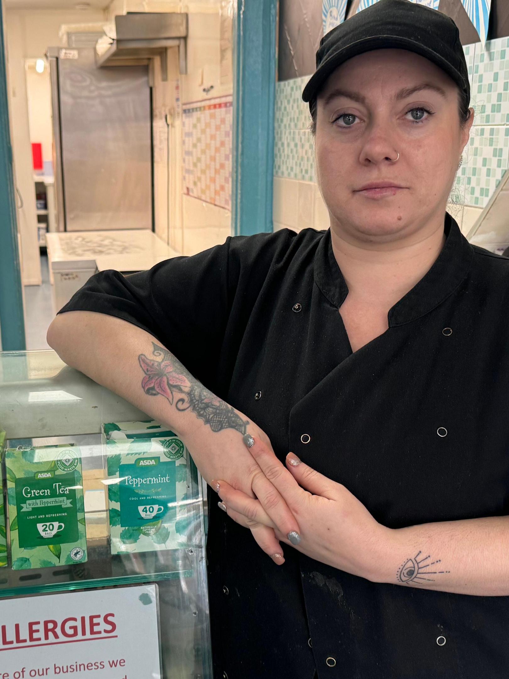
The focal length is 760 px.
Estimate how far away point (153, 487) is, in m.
0.818
